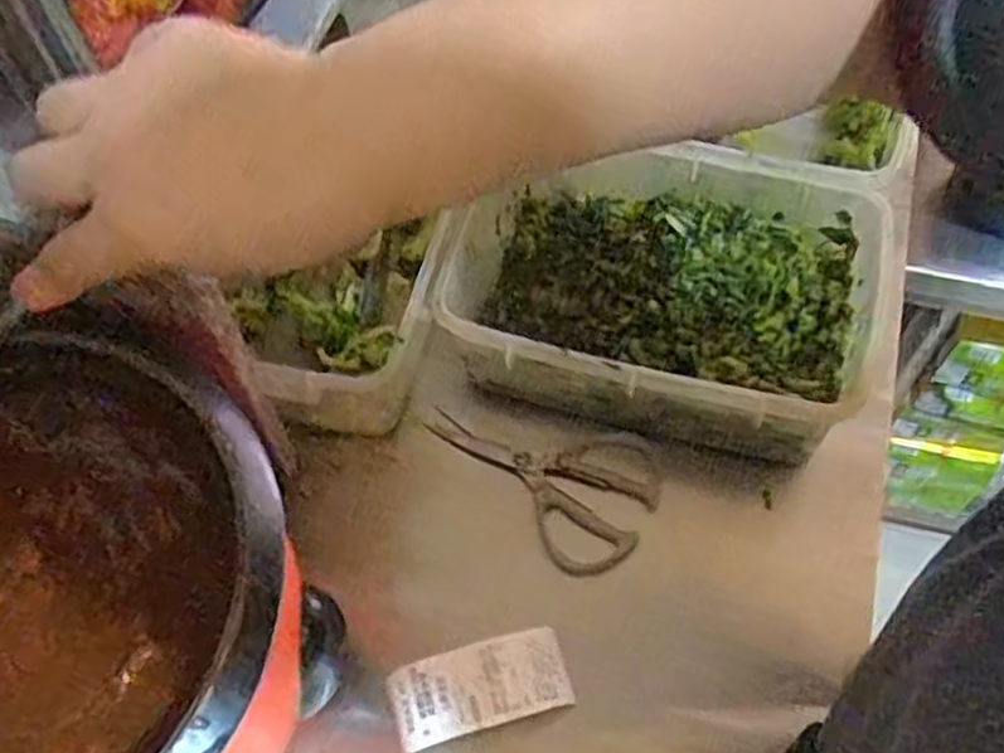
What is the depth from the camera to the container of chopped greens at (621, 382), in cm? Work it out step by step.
Edge pixels: (454, 239), (888, 335)
Actual size across the line of sight ≈ 36.4 cm
Apparent size = √((888 - 454)² + (335 - 239)²) = 444 px
Focal length ≈ 890 px
Distance from the camera = focal length × actual size / apparent size = 890 × 36.4 / 444 = 73.0 cm
